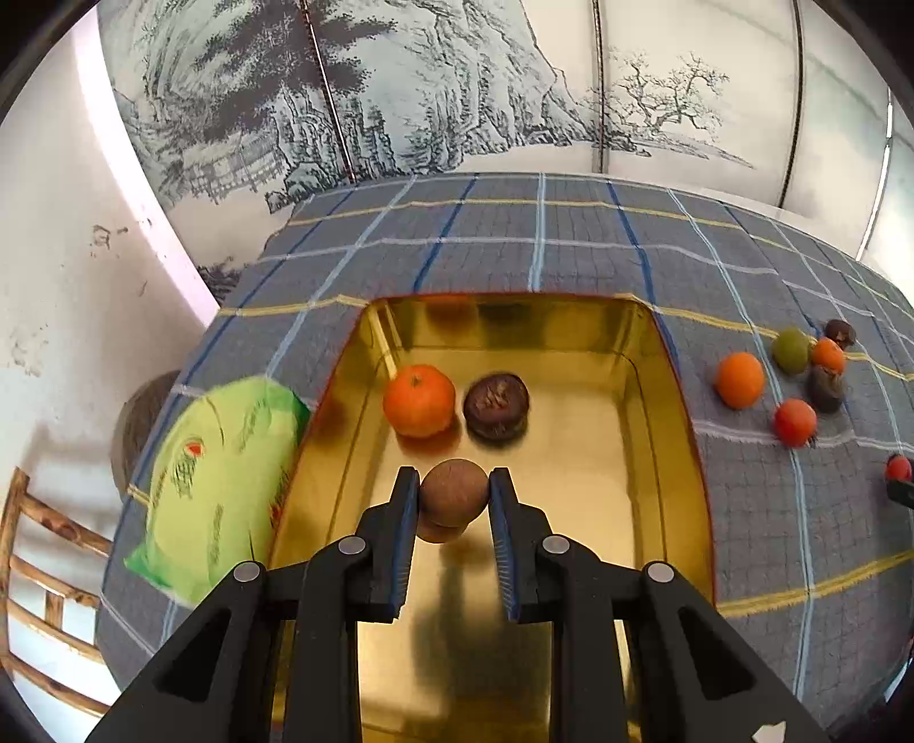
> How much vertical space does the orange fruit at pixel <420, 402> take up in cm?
It stands 3.5 centimetres high.
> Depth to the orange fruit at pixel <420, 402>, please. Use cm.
Roughly 18.1 centimetres.
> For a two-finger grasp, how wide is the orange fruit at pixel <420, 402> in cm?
I'd estimate 3.9 centimetres.
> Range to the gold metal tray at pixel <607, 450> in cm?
18.6 centimetres or so.
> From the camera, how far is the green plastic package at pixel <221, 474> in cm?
It's roughly 13.7 centimetres from the lens.
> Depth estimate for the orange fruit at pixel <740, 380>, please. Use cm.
16.6 centimetres, roughly.
